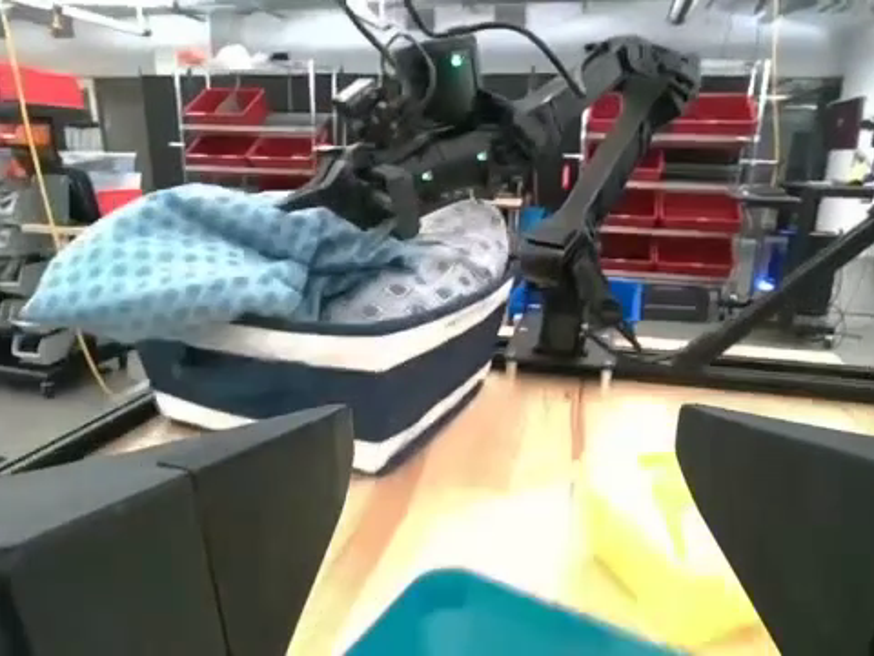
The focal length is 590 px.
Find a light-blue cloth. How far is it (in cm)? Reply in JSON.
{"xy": [201, 257], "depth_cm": 42.5}
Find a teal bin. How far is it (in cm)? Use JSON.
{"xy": [459, 616], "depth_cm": 25.5}
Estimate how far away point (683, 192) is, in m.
3.810
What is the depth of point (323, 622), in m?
0.312
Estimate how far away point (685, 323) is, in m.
3.838
